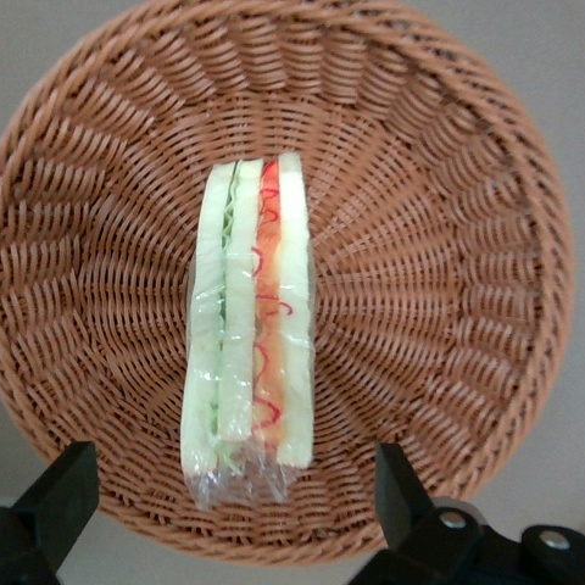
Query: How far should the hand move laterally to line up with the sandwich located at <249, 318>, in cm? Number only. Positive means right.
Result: +0.2
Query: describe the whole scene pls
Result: A brown woven basket sits on a plain grey surface, seen from above. A layered sandwich with green and orange-red fillings lies inside it in clear wrap. Two black gripper fingers show at the bottom corners.
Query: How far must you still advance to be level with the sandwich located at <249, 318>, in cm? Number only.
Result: 2.6
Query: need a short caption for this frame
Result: A plastic-wrapped sandwich lies in a round wicker basket below a gripper camera.
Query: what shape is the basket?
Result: Round
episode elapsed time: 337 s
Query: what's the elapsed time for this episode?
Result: 337 s
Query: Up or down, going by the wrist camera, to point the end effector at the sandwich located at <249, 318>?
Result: up
